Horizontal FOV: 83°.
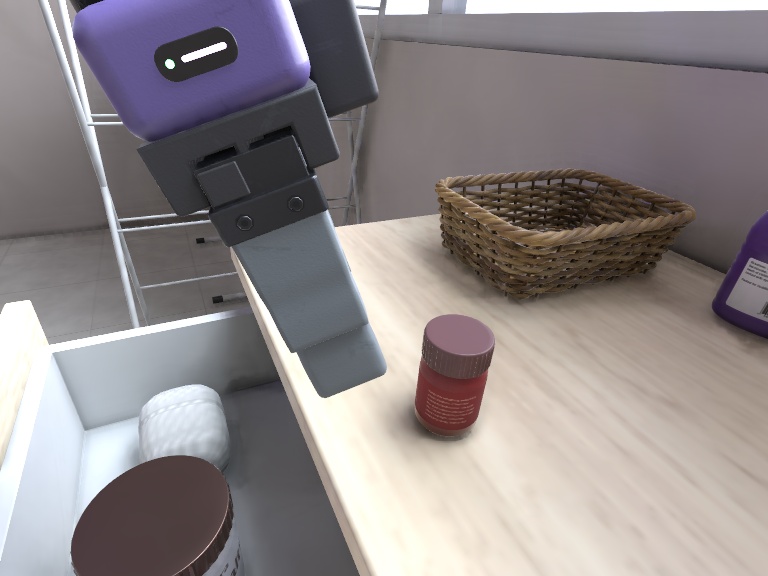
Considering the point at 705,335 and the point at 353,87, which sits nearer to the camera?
the point at 353,87

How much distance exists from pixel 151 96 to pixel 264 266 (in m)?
0.05

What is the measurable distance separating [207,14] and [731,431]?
0.33 metres

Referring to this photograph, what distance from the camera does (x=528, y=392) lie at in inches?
10.74

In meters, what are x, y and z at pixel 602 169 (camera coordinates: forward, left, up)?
(0.547, -0.277, 0.150)

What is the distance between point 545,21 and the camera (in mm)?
607

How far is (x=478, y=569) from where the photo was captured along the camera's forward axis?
0.589 feet

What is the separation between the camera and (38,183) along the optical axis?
2.14m

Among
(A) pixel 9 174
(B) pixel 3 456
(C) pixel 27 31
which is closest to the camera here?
(B) pixel 3 456

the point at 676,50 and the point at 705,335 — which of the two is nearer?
the point at 705,335

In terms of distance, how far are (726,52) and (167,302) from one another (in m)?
1.86

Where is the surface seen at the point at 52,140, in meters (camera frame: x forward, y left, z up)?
(2.081, 1.601, 0.712)

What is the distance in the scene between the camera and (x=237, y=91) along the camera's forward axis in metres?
0.11

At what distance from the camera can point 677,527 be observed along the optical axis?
0.20 meters

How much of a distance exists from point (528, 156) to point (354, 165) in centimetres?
62.6

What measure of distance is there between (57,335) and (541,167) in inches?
68.06

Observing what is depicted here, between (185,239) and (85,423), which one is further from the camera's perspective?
(185,239)

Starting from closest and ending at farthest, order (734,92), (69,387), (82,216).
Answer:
(69,387) → (734,92) → (82,216)

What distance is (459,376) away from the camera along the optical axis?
213mm

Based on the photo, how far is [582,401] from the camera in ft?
0.88

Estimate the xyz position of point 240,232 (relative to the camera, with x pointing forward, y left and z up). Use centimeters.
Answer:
(12.1, 4.0, 1.6)

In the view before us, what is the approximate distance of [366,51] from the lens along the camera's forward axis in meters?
0.14

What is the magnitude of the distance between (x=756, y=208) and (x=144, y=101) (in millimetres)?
515
